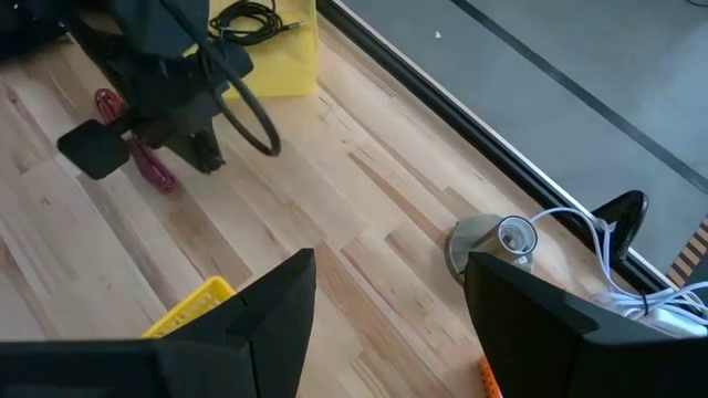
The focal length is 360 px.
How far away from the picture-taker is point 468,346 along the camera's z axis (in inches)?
15.08

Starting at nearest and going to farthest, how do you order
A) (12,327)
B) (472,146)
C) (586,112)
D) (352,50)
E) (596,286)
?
(12,327)
(596,286)
(472,146)
(352,50)
(586,112)

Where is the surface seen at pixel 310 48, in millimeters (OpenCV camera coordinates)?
(-74, -230, 536)

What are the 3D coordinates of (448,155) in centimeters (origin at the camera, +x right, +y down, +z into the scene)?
(12.0, -6.3, 48.6)

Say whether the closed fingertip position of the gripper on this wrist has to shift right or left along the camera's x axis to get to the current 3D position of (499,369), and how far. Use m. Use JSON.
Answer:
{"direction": "right", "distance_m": 0.022}

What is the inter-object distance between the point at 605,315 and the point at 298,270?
0.064 meters

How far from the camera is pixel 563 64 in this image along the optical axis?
1858 mm

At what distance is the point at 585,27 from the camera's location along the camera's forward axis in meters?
2.001

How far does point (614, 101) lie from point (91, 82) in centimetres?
210.1

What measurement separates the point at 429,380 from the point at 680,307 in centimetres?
29.1

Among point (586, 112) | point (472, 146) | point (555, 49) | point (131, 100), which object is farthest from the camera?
point (555, 49)

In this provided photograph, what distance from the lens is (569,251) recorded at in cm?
43.9

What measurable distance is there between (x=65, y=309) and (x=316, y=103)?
0.373 m

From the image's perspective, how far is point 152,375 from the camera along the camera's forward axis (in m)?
0.036

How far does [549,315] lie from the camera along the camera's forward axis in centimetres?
6.5

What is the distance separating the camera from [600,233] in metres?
0.433

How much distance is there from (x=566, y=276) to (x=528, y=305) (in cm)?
41.8

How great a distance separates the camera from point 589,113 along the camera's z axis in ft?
5.627

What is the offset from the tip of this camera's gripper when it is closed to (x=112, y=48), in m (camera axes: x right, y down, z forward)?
(-0.195, -0.133, 0.155)

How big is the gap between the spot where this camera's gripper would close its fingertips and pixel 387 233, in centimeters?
32.2

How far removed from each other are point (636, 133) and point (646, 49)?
63.5cm

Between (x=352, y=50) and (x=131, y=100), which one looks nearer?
(x=131, y=100)

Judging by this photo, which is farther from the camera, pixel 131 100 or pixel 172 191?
pixel 172 191

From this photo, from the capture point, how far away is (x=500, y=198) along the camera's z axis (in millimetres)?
463

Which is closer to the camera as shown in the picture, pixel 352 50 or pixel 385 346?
pixel 385 346

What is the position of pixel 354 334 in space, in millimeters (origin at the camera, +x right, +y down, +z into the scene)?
(-5, 140, 379)

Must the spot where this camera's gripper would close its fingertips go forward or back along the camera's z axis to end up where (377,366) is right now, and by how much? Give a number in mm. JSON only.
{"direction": "forward", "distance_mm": 259}
